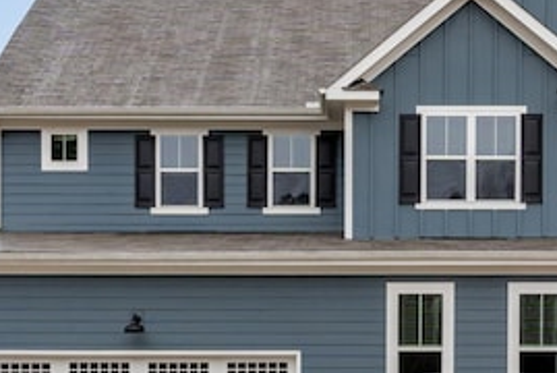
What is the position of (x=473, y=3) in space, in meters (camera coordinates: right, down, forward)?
(3.12, -2.94, 19.97)

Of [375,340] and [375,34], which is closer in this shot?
[375,340]

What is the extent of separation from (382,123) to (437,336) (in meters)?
3.58

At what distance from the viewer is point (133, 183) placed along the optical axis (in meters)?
21.7

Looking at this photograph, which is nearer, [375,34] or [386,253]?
[386,253]

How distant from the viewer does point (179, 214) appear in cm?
2157

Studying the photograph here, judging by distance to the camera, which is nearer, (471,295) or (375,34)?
(471,295)

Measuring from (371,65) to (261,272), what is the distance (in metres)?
3.74

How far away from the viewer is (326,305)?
62.9 ft

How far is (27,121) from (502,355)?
8994mm

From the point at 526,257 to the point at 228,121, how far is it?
595 cm

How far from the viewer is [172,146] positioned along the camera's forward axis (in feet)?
71.6

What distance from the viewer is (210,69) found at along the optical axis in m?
22.7

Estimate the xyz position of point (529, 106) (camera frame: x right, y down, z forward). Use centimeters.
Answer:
(402, -128, 1987)

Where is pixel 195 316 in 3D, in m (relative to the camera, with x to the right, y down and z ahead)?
(-1.28, 2.00, 19.42)

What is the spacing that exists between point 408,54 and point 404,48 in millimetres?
125

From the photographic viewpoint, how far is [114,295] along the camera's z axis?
19.5 m

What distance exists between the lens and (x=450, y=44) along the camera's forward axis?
20.1 meters

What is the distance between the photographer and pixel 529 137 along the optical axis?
1984 cm

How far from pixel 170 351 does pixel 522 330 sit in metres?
5.42

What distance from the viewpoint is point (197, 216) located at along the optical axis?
2153cm
